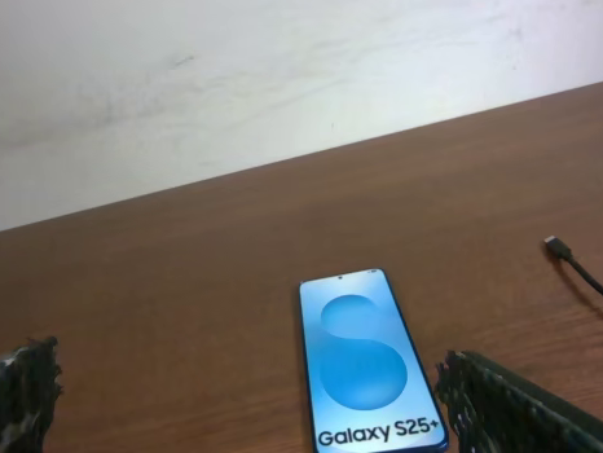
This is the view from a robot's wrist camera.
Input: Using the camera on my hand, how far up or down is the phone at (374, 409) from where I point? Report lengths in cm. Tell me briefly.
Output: Nudge it 14.0 centimeters down.
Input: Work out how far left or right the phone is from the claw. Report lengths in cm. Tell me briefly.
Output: Roughly 7.0 centimeters to the right for the phone.
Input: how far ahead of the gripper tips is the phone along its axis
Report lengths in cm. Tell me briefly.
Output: Something like 10.5 centimeters.
